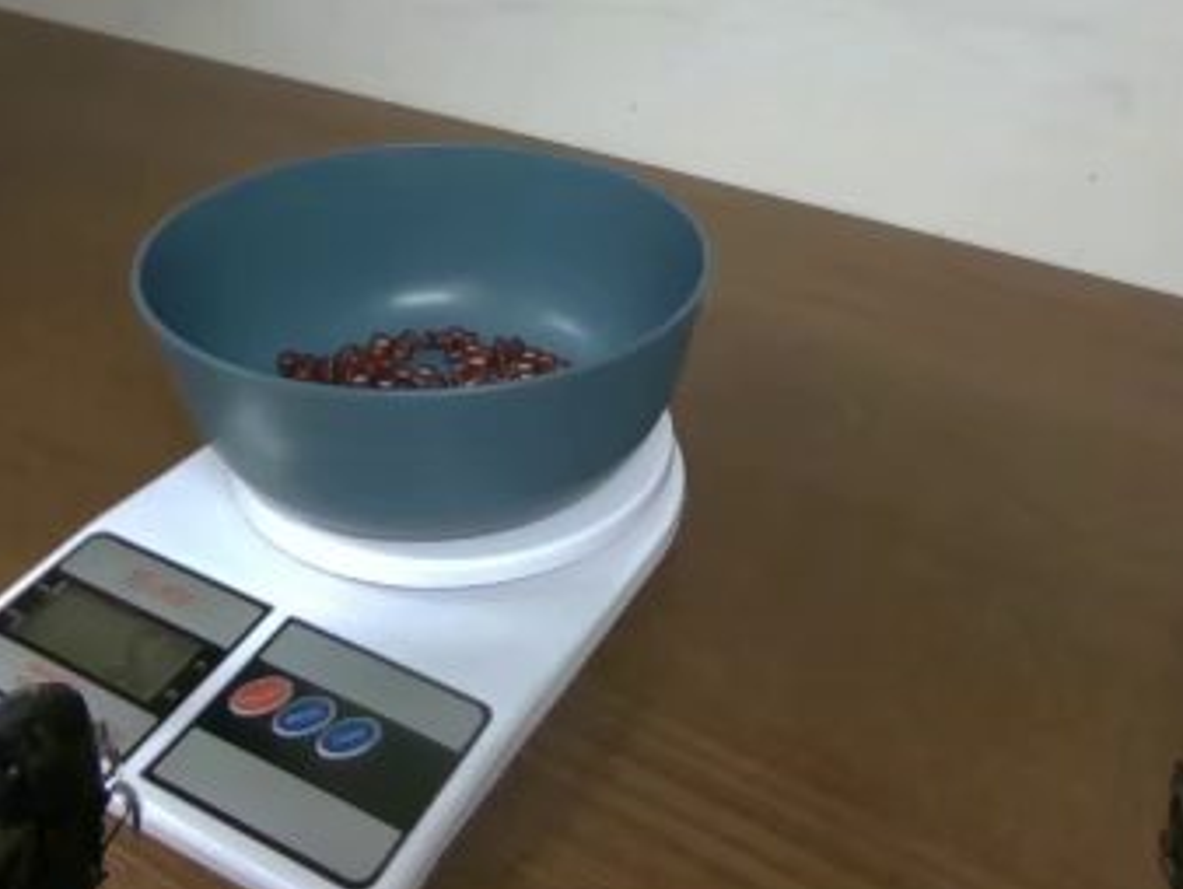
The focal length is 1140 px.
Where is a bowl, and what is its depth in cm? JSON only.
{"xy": [498, 239], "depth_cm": 41.5}
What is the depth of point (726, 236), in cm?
61.0
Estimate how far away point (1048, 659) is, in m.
0.352
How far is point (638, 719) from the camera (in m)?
0.321
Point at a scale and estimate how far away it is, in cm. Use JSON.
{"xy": [320, 673], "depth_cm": 30.0}
